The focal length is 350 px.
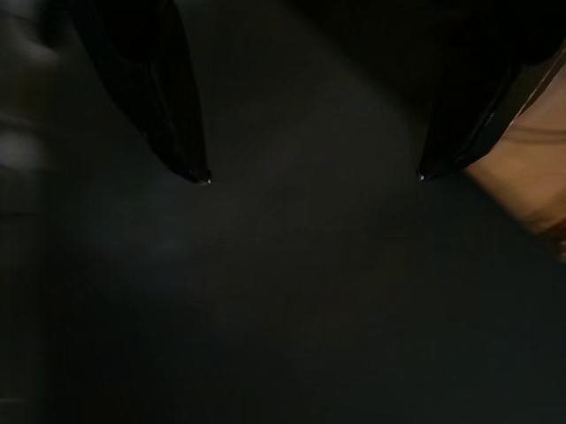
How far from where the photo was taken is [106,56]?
0.06 meters

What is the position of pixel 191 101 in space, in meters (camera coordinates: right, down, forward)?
(-0.023, -0.029, 0.085)

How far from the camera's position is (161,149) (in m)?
0.08

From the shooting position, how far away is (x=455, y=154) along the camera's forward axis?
8.9 centimetres

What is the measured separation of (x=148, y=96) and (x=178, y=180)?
3.8cm

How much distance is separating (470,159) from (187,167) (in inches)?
2.85

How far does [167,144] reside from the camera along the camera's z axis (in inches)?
3.23

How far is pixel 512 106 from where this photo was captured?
0.241 ft

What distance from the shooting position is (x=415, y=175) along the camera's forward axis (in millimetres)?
108

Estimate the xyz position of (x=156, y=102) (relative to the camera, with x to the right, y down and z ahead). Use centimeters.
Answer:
(-2.7, -2.4, 7.2)

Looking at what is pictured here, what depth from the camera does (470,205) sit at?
106mm

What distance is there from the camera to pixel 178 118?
0.261 ft

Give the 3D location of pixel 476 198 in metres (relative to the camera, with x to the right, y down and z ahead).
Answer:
(0.058, -0.007, 0.106)

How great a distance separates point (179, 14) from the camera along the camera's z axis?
2.83 inches

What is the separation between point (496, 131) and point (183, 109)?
7.2 cm
